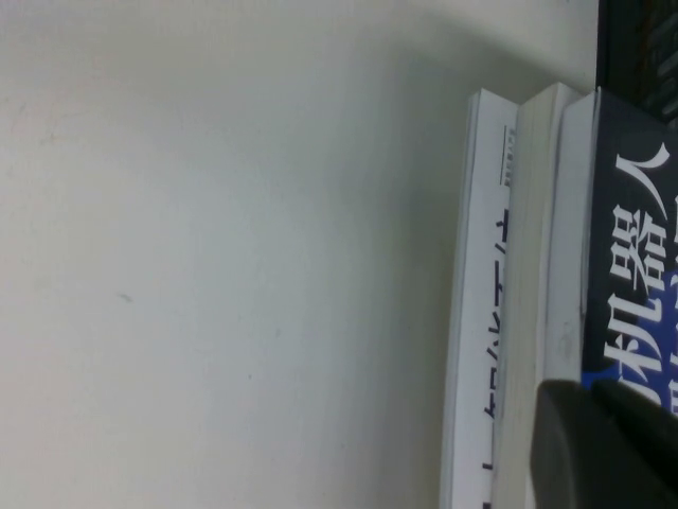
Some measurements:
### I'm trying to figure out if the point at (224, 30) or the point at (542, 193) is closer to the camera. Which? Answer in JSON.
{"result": "point at (542, 193)"}

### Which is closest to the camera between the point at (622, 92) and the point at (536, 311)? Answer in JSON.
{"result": "point at (536, 311)"}

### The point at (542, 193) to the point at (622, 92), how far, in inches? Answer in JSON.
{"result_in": 6.5}

